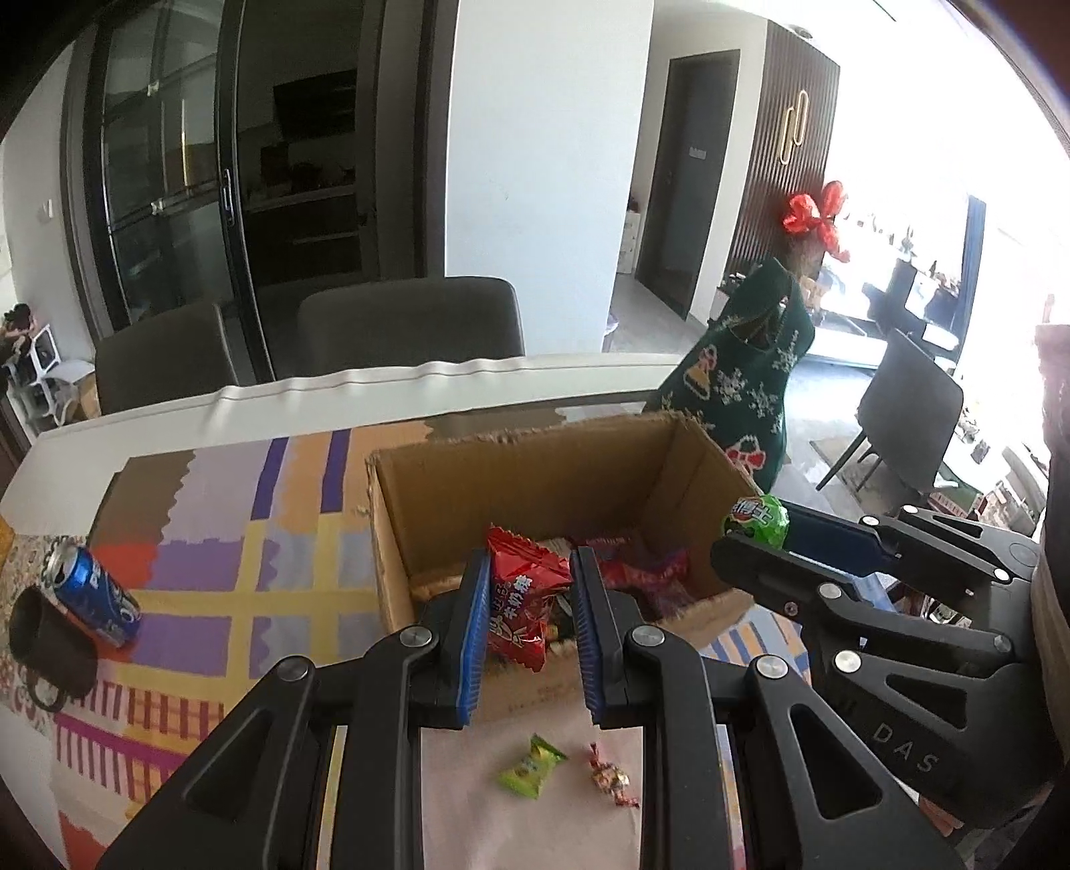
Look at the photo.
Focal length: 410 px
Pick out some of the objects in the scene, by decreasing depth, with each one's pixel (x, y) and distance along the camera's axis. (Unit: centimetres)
- gray chair: [417, 321], 60.4 cm
- green christmas bag: [733, 381], 36.0 cm
- cardboard box: [660, 476], 34.0 cm
- red wrapped candy: [662, 585], 30.9 cm
- red wrapped candy: [610, 779], 21.5 cm

